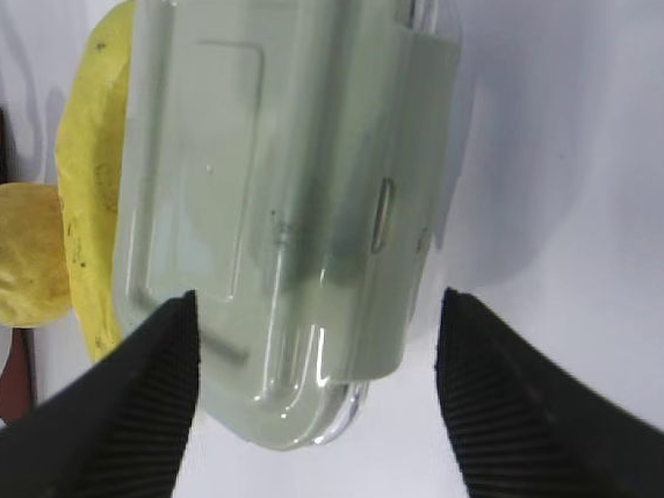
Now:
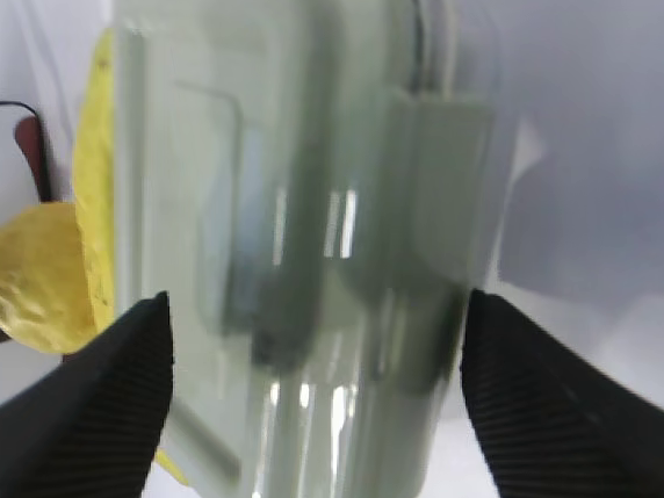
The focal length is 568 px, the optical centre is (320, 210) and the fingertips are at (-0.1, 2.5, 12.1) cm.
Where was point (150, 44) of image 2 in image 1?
[177, 10]
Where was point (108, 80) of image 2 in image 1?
[108, 56]
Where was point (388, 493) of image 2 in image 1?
[374, 356]
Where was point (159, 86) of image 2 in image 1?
[183, 46]
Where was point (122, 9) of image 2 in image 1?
out of view
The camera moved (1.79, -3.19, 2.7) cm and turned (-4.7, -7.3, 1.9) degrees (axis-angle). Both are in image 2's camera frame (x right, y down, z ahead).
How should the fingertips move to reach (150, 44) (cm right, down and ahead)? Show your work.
Match in image 1: (177, 10)
Lens distortion: small
With the camera's turn undone = (177, 10) rotated by (4.7, 7.3, -1.9) degrees = (241, -35)
Parallax in x = 241 - 150 = 91 px
Pixels from centre = 241 - 320 = -79 px
Depth = (focal length · move right - pixels from centre · move ahead) / parallax = (568 · 1.79 - (-79) · 2.7) / 91 = (1016.72 - (-213.3)) / 91 = 1230.02 / 91 = 13.5 cm
Right of the camera = (x - centre x) · depth / focal length = (150 - 320) · 13.5 / 568 = -4.0 cm
Down from the camera = (y - centre y) · depth / focal length = (44 - 210) · 13.5 / 568 = -3.9 cm
From the fingertips = (right, down, depth) - fingertips = (-4.0, -3.9, 13.5) - (-0.1, 2.5, 12.1) = (-3.9, -6.4, 1.4) cm
Would closing now pinch that exact spot? no
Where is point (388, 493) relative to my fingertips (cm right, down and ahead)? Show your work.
Match in image 1: (374, 356)
Lens distortion: small
With the camera's turn undone = (374, 356) rotated by (4.7, 7.3, -1.9) degrees = (451, 307)
Parallax in y = 307 - 493 = -186 px
Pixels from centre = 307 - 210 = 97 px
Depth = (focal length · move down - pixels from centre · move ahead) / parallax = (568 · (-3.19) - 97 · 2.7) / (-186) = (-1811.92 - 261.9) / (-186) = -2073.82 / (-186) = 11.1 cm
Right of the camera = (x - centre x) · depth / focal length = (388 - 320) · 11.1 / 568 = 1.3 cm
Down from the camera = (y - centre y) · depth / focal length = (493 - 210) · 11.1 / 568 = 5.5 cm
From the fingertips = (right, down, depth) - fingertips = (1.3, 5.5, 11.1) - (-0.1, 2.5, 12.1) = (1.4, 3.0, -1.0) cm
Would closing now pinch that exact spot? no
